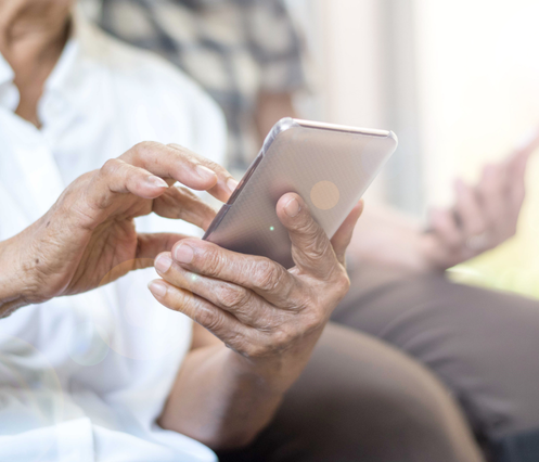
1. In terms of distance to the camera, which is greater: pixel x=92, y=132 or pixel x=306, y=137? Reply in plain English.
pixel x=92, y=132
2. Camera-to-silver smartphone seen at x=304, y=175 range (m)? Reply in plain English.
The camera is 0.396 m from the silver smartphone seen at x=304, y=175.
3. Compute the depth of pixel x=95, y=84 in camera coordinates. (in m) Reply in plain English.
0.584 m from the camera.
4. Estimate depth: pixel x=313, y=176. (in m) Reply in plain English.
I'd estimate 0.399 m.
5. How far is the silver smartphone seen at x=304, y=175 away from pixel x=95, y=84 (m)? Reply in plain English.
0.272 m
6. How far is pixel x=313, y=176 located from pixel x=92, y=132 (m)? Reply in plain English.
Looks like 0.238 m.
